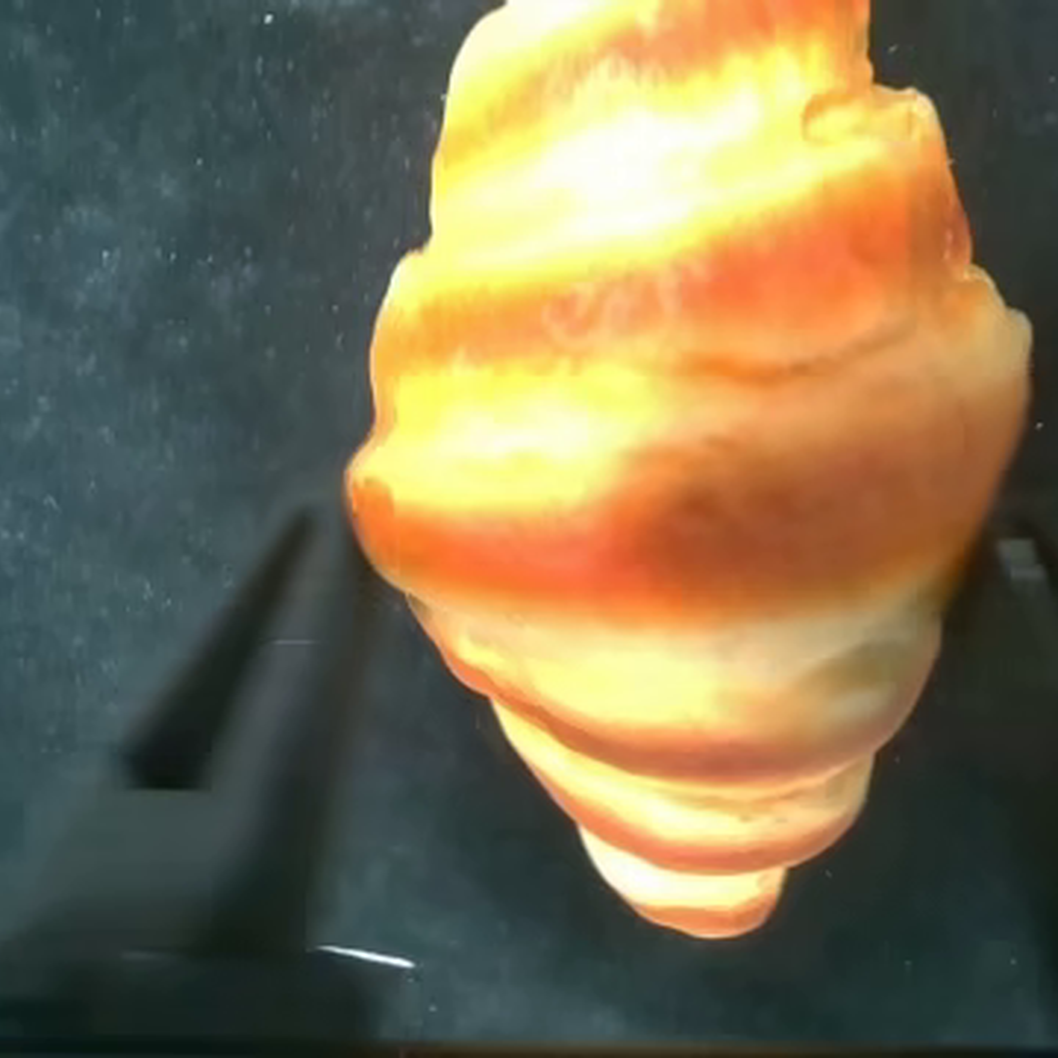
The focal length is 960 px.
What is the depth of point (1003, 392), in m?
0.095
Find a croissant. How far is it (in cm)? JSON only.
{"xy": [674, 442], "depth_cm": 8.6}
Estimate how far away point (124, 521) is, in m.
0.140
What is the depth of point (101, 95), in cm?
11.2
